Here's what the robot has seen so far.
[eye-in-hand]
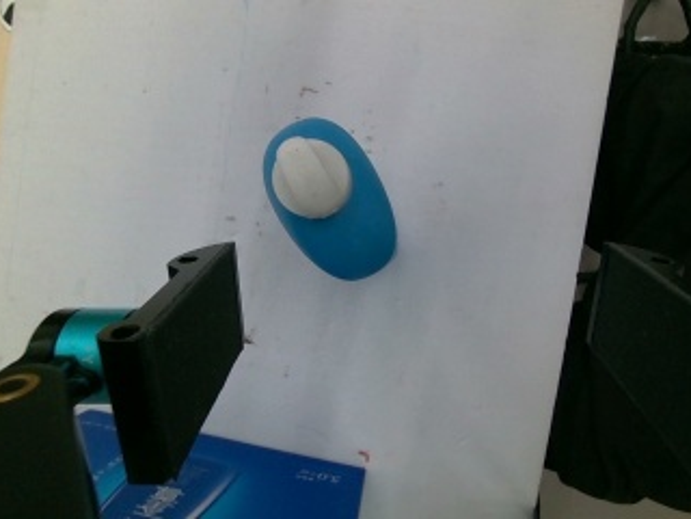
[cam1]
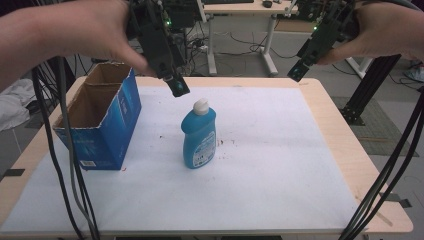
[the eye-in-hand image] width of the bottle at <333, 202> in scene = 4.9 centimetres
